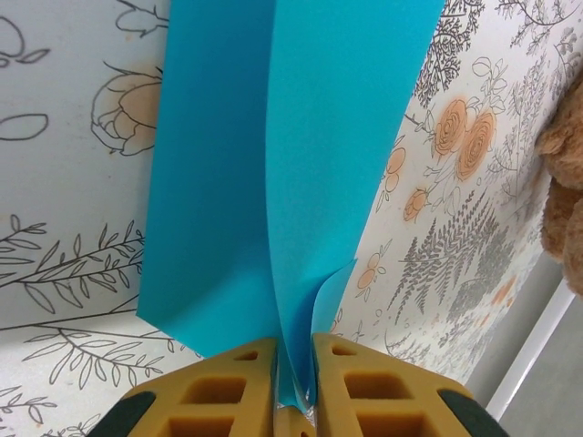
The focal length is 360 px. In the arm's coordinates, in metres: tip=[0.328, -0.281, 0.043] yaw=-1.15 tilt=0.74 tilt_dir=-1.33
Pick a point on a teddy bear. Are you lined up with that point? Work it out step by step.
Teddy bear: pixel (559, 145)
Going straight down, the gripper lands at: (291, 348)
Gap right in the image ≈ 0.272 m
Gap up in the image ≈ -0.020 m, after correcting for the viewing angle (in raw pixels, the point is above the landing spot)
Image right, in the arm's axes = (cos(yaw), sin(yaw)) = (cos(-1.15), sin(-1.15)) = (0.408, -0.913)
Image up, in the arm's axes = (-sin(yaw), cos(yaw)) = (0.913, 0.408)
Move = gap right × image right + gap up × image up = 0.272 × (0.408, -0.913) + (-0.020) × (0.913, 0.408) = (0.093, -0.256) m
Goal = tip + move = (0.328, -0.281) + (0.093, -0.256) = (0.421, -0.537) m
Length of the move = √(0.093² + (-0.256)²) = 0.272 m
Lined up (within 0.02 m)? 0.272 ≥ 0.02, so no
